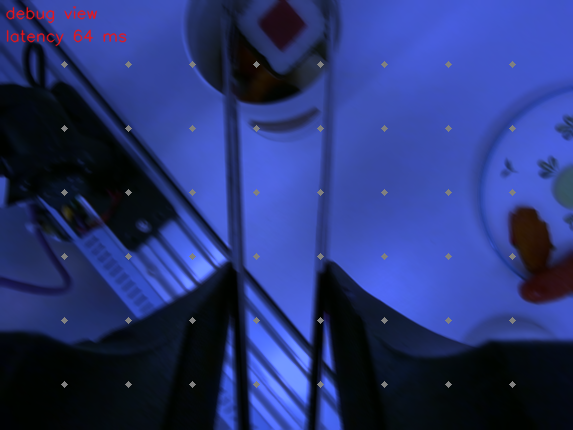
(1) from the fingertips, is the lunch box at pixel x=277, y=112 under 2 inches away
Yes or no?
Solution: No.
